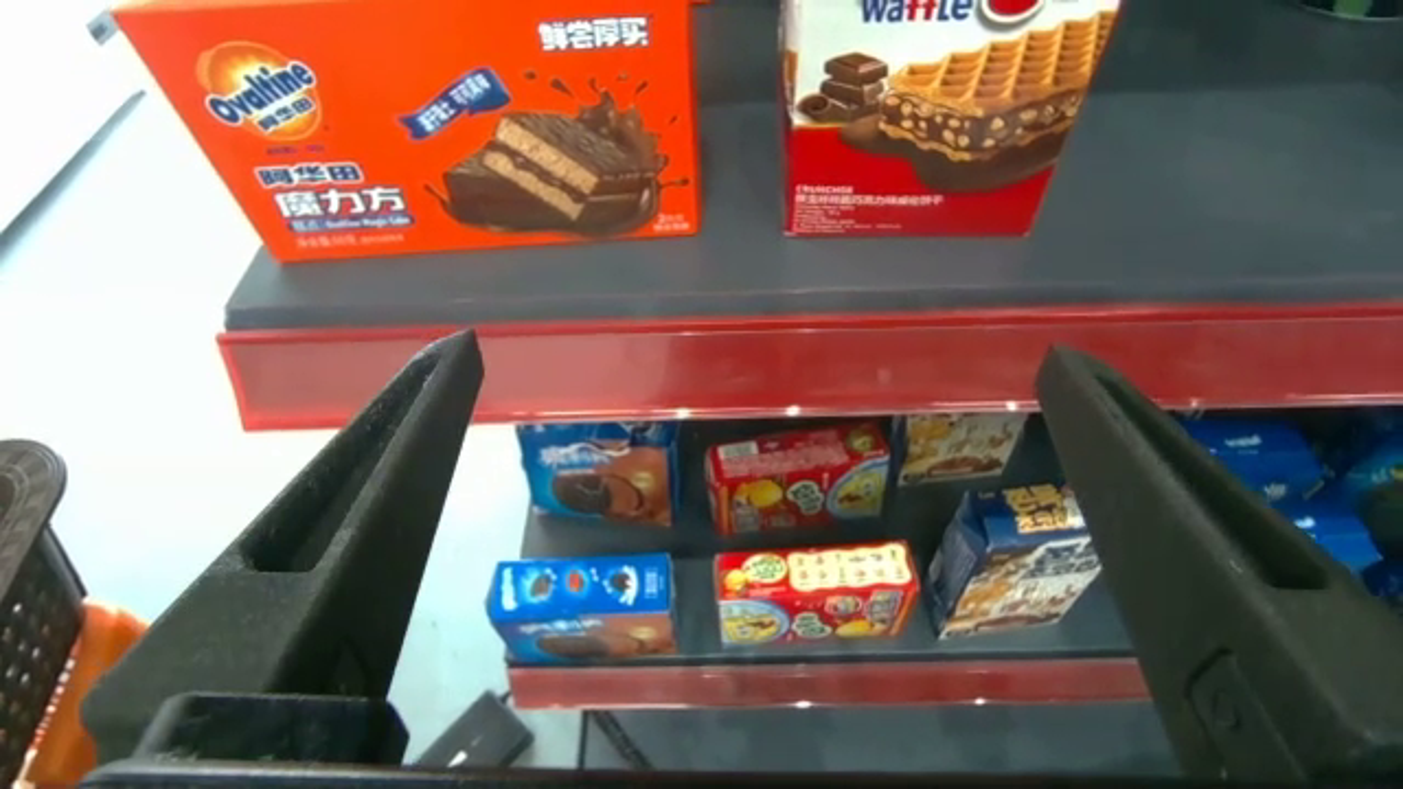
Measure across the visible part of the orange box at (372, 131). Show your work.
True size ≈ 16.0 cm
Edges: (194, 131), (696, 131)
Size in the image = 696 - 194 = 502 px
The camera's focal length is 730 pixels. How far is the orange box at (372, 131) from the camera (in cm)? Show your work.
Depth = focal length * true size / size in the image = 730 * 16.0 / 502 = 23.3 cm
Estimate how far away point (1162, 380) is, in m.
0.261
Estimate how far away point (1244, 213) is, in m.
0.284
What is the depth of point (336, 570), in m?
0.080
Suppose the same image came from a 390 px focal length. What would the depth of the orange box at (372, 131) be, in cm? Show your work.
Depth = focal length * true size / size in the image = 390 * 16.0 / 502 = 12.4 cm
